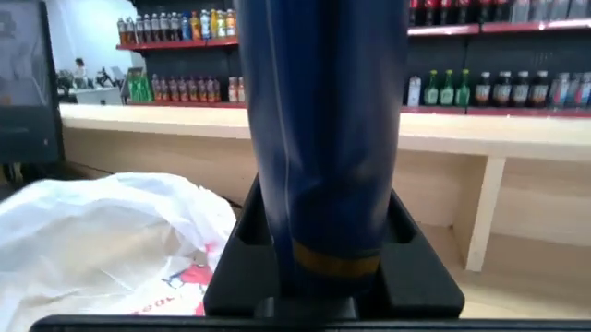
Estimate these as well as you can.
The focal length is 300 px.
The spot at pixel (515, 273) further away than the spot at pixel (420, 29)? Yes or no?
No.
Please identify which of the spot at pixel (422, 269) and the spot at pixel (17, 40) is nearest the camera.
The spot at pixel (422, 269).
How far away does the spot at pixel (129, 264) sit from the point where this was shot?
42.3 cm.
Please tell me the depth of the spot at pixel (425, 73) as seen from the camera.
172.6 cm.
Work out how far the spot at pixel (521, 55) is from the camera's viewpoint.
151.1 cm.
